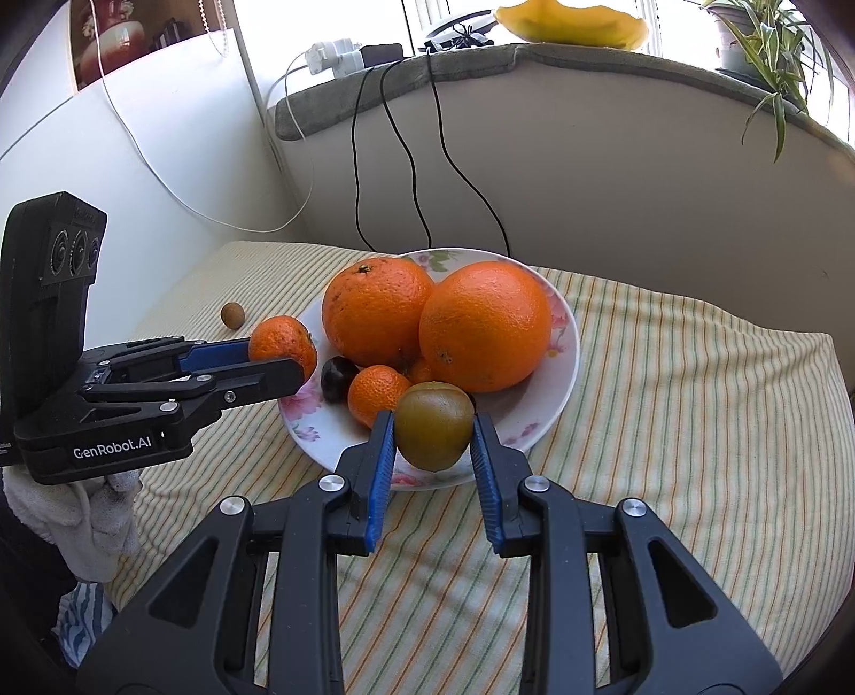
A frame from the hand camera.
Q: Which is closest to the camera between the green-brown fruit at [434, 414] and the floral plate?
A: green-brown fruit
Q: How much is the width of the green-brown fruit at [434, 414]? Answer in centimetres. Just the number.
A: 2.8
Q: Where along the depth axis is the striped cloth at [696, 411], counting from the camera? Answer in centimetres. Just the number.
A: 14.5
